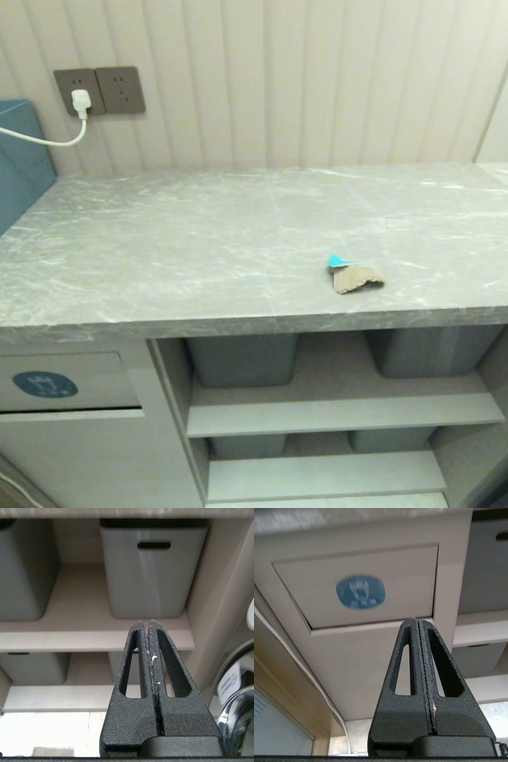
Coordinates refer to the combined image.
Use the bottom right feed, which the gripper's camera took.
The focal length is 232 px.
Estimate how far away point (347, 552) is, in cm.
39.6
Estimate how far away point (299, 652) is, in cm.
57.7
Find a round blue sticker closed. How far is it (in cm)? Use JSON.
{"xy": [360, 592], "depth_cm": 47.1}
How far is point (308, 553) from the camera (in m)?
0.386
